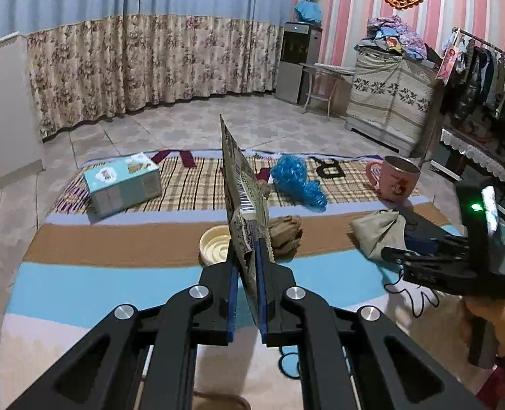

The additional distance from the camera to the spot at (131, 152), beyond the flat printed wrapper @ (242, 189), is 51.1 inches.
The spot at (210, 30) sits 78.3 inches from the camera.
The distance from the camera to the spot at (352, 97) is 80.5 inches.
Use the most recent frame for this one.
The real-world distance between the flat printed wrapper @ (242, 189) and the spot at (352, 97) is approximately 94.3 inches.
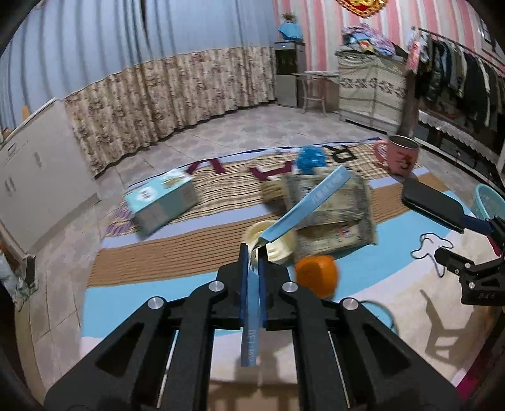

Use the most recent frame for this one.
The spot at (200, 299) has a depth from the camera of 2.5 inches.
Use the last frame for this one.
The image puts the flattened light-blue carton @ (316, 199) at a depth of 3.9 inches.
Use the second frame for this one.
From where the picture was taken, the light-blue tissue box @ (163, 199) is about 10.7 inches away.
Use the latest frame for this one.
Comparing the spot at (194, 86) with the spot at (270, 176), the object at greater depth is the spot at (194, 86).
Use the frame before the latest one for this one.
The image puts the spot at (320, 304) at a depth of 2.7 inches.
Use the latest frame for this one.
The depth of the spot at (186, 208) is 12.0 inches.
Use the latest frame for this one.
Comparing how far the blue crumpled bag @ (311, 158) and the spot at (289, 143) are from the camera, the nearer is the blue crumpled bag @ (311, 158).
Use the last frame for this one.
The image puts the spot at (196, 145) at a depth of 70.0 inches.
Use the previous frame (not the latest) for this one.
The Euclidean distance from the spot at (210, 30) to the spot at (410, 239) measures 102.3 inches.
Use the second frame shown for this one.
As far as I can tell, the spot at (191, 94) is 79.6 inches from the camera.
